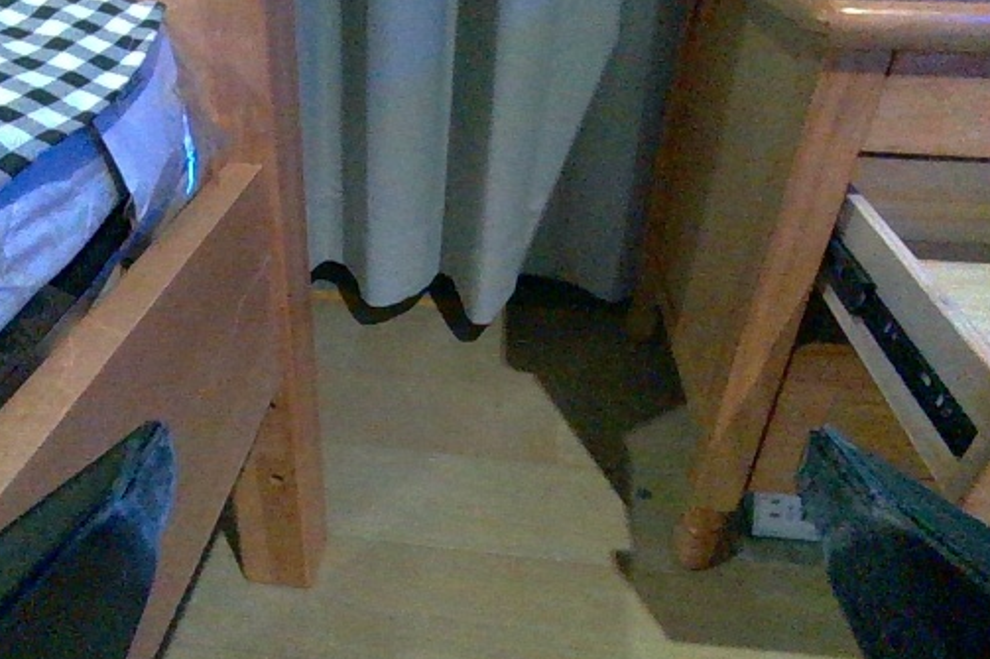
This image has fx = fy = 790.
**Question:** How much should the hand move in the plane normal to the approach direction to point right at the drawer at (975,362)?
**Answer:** right: 24.3 cm, down: 13.3 cm

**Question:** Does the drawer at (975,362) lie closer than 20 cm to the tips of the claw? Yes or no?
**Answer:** no

